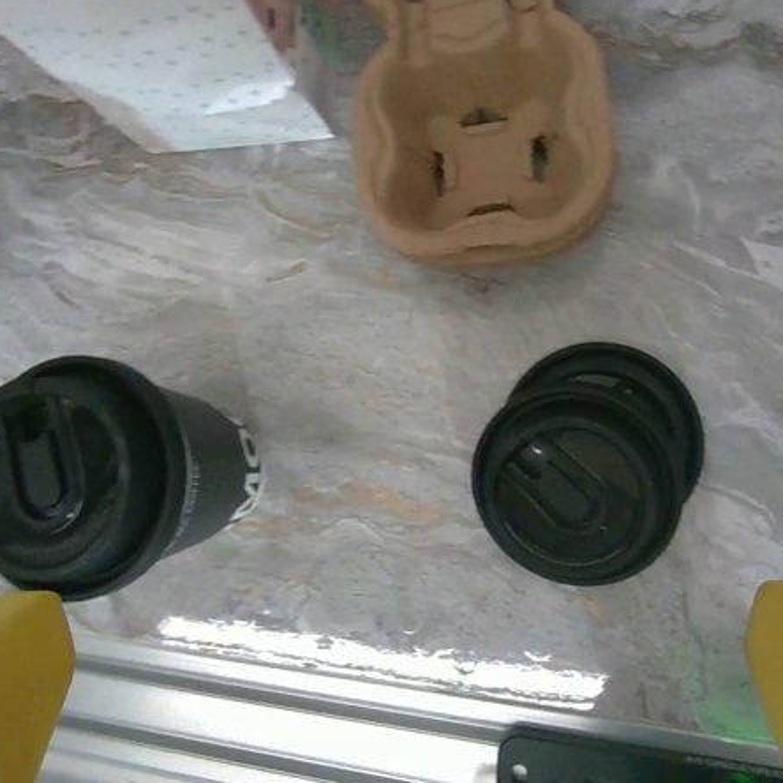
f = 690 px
If you want to line up with the glossy round black lid seen at (66, 455), is it a left or a right move?

Left

Does the brown cup carrier seen at (484, 147) appear on the right-hand side relative to the gripper? (yes/no)

Yes

Up or down relative to the camera picture to get the arm pointing at the brown cup carrier seen at (484, 147)?

Up

